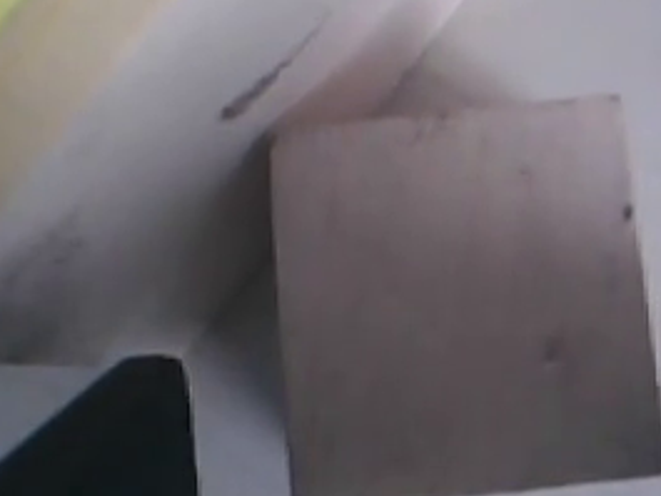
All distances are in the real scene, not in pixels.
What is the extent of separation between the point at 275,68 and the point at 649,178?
6.5 cm

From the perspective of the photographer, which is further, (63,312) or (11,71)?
(63,312)

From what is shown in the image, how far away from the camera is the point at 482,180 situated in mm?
129

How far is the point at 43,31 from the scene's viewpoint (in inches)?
3.73

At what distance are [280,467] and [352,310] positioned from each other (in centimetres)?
4.6

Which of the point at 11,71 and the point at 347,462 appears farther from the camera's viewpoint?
the point at 347,462

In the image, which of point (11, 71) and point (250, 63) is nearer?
point (11, 71)

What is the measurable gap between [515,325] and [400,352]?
0.040 feet

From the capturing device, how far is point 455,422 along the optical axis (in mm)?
127

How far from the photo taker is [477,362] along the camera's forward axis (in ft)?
0.416

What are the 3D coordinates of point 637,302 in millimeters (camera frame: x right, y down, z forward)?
(31, 6, 125)

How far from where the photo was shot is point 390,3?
0.466ft

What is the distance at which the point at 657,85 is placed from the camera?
16.6 cm

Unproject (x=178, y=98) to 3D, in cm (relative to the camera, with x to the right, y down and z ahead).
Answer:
(-1.3, -1.3, 10.8)

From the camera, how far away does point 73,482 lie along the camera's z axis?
0.098 meters

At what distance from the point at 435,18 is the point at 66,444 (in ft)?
0.273

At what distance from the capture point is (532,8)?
170 mm

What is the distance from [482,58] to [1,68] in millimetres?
89

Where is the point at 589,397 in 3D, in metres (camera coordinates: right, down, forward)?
(0.026, 0.015, 0.125)

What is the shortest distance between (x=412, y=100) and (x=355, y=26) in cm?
3.6

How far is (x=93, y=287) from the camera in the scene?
0.123 metres
